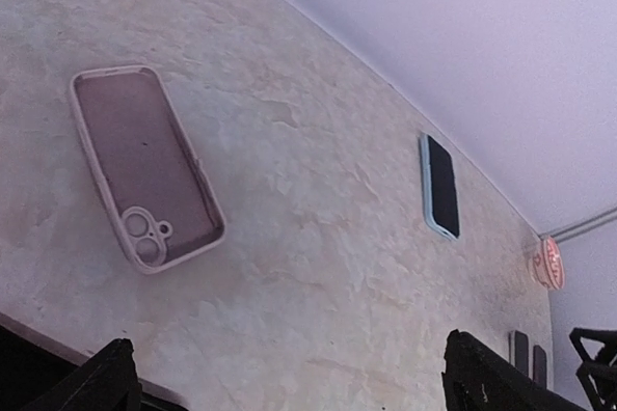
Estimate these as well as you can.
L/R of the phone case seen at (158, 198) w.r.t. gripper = left
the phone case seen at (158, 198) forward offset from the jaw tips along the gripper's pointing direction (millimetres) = 150
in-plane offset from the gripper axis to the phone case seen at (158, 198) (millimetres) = 88 left and 32 down
